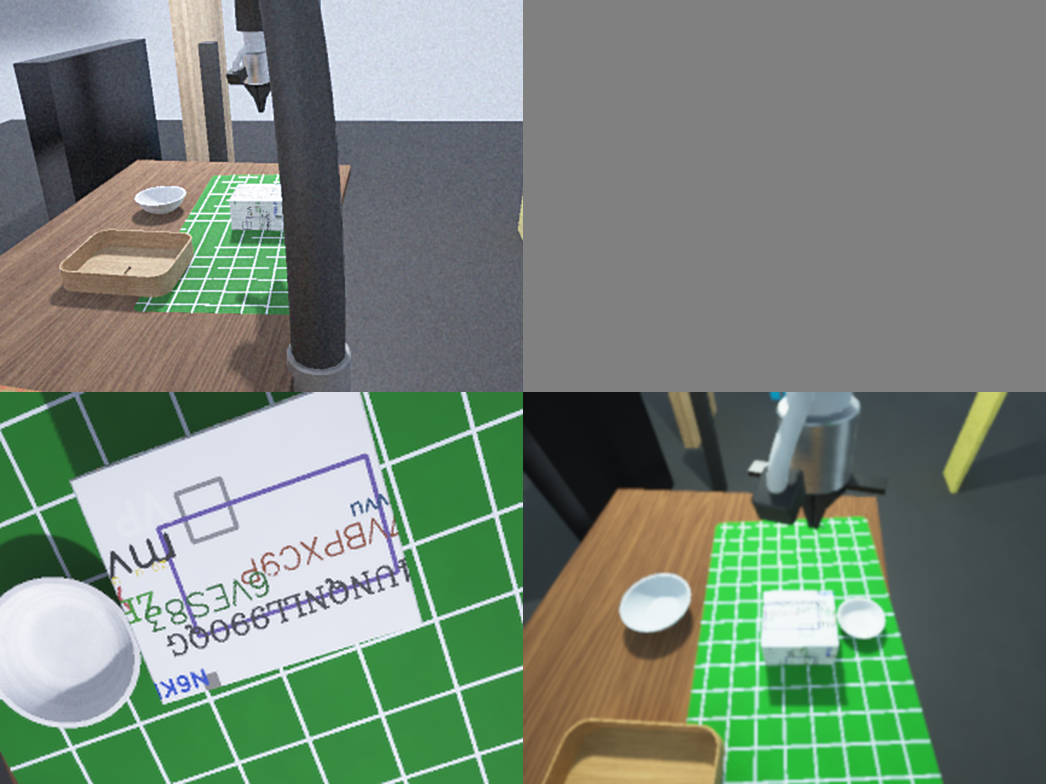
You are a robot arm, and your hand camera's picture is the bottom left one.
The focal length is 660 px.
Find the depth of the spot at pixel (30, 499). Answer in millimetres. 321
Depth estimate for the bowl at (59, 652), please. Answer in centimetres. 34
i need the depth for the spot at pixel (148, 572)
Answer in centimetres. 26
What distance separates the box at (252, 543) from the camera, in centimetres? 26
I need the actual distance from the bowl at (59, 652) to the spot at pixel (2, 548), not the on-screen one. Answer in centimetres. 6
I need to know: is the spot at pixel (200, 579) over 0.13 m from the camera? yep
